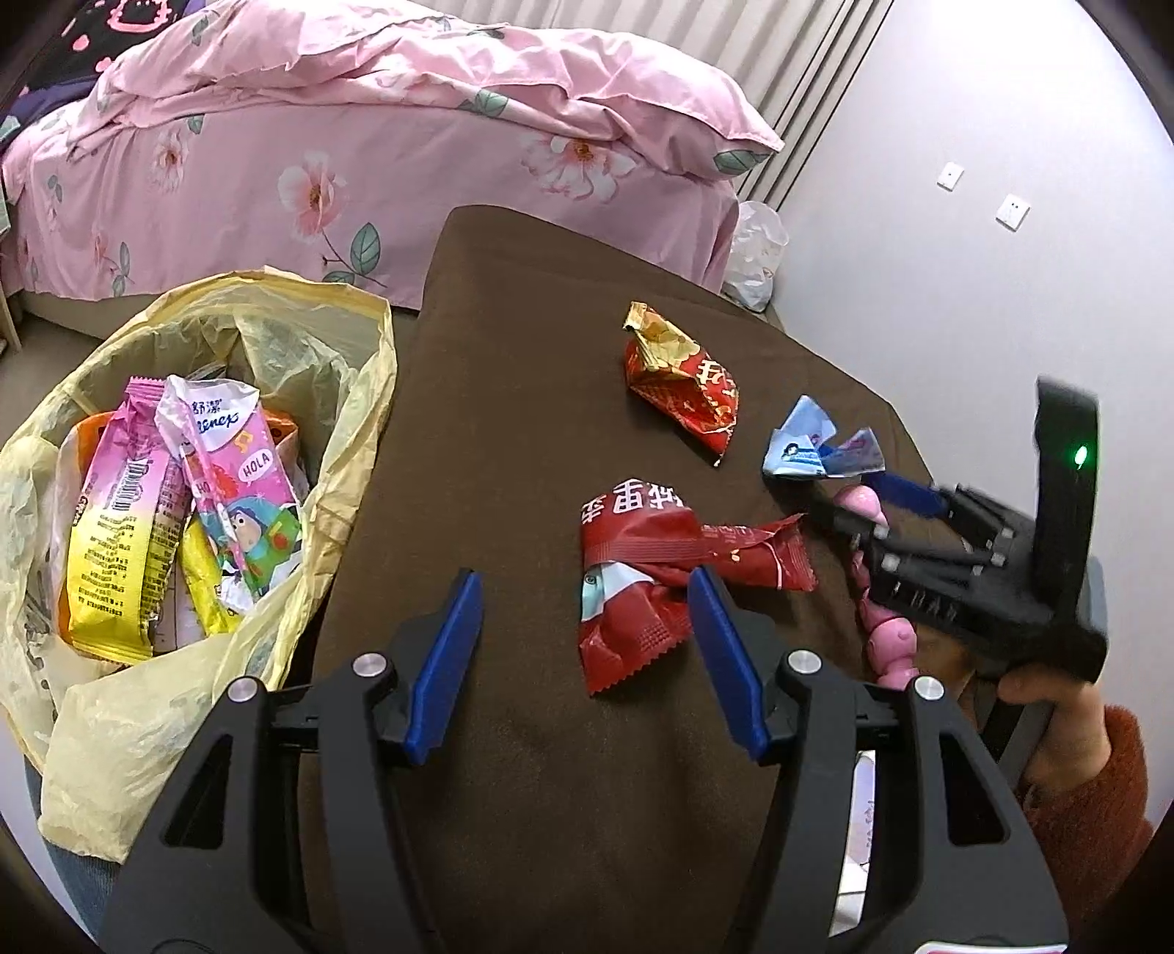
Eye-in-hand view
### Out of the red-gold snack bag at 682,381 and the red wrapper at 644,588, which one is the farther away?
The red-gold snack bag

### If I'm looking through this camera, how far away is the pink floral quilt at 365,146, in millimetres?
355 millimetres

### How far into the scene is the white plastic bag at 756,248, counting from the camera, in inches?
61.6 inches

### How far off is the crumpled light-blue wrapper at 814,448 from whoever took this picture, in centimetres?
23.4 centimetres

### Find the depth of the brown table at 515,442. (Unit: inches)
7.2 inches

